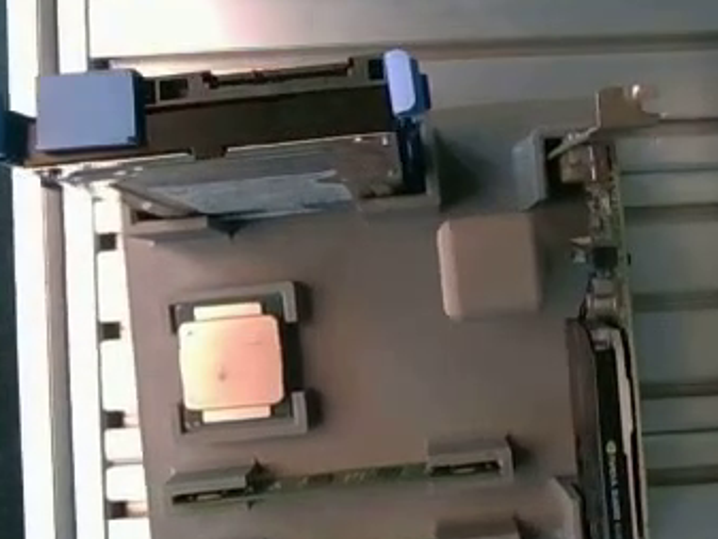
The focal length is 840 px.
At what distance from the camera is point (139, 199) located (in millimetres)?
290

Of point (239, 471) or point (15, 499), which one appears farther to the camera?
point (15, 499)

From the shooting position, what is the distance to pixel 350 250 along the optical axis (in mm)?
374

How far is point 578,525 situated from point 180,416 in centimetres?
17.2

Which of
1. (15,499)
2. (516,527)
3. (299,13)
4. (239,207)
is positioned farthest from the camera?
(15,499)

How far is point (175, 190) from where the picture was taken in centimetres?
28.3

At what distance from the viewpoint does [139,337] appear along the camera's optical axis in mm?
383

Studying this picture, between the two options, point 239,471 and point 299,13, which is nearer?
point 239,471

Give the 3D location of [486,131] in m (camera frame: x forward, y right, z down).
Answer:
(0.372, 0.058, -0.062)

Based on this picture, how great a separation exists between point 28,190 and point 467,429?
0.23 meters

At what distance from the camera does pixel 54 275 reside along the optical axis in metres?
0.40

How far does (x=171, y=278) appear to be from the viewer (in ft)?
1.25

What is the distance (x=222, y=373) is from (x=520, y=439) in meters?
0.13

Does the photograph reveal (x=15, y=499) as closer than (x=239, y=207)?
No

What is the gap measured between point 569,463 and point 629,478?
0.07m

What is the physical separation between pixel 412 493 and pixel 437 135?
0.519 feet

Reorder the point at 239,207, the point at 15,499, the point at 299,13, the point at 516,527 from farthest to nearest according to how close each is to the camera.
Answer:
1. the point at 15,499
2. the point at 299,13
3. the point at 516,527
4. the point at 239,207

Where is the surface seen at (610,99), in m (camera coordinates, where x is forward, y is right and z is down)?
(0.251, 0.077, -0.052)

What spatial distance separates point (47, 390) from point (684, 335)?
0.950ft

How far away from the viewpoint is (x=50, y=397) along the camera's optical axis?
1.286 feet

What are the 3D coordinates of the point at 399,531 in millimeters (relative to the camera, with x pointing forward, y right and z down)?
(369, 18, 115)

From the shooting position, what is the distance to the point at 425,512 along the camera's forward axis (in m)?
0.37

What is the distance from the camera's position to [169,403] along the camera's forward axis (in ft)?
1.25
